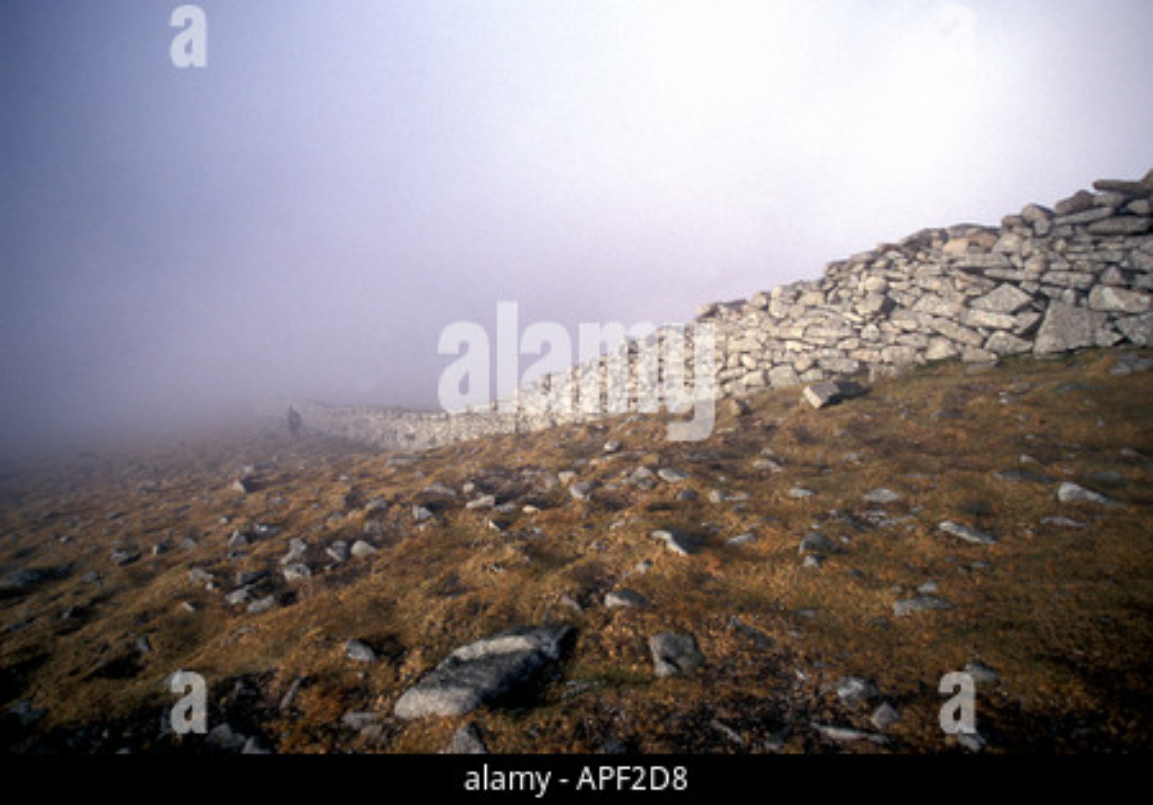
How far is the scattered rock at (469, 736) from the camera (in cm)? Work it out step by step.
Edge pixels: (445, 749), (488, 749)
Physical size ≈ 38.7 cm
Size in the image = 488 - 445 = 43 px
Focal length ≈ 430 px
Distance from the camera = focal length · physical size / size in the image = 430 · 38.7 / 43 = 387.0 cm
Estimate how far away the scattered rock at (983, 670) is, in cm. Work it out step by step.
Edge pixels: (968, 661), (993, 683)
Physical size ≈ 29.4 cm
Size in the image = √((993 - 968)² + (683 - 661)²) = 33 px
Distance from the camera = focal length · physical size / size in the image = 430 · 29.4 / 33 = 383.1 cm
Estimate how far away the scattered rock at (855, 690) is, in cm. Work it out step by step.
Edge pixels: (834, 690), (876, 690)
Physical size ≈ 37.7 cm
Size in the image = 876 - 834 = 42 px
Distance from the camera = focal length · physical size / size in the image = 430 · 37.7 / 42 = 386.0 cm
